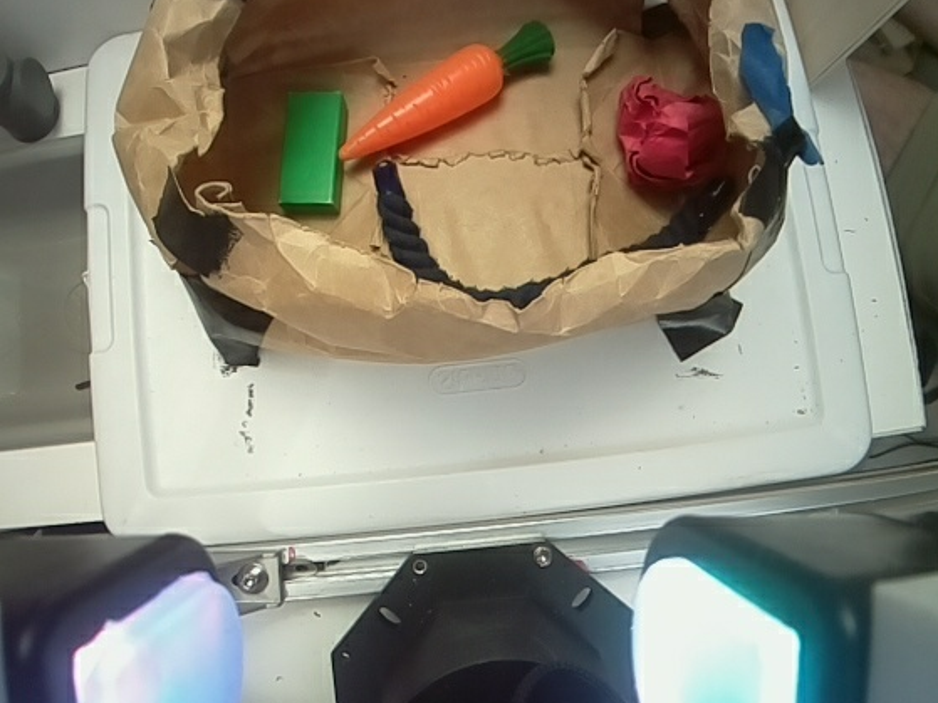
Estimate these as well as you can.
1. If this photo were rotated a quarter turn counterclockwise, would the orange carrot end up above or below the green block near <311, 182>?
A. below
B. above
B
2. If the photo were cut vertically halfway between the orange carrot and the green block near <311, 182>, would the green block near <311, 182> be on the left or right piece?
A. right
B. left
B
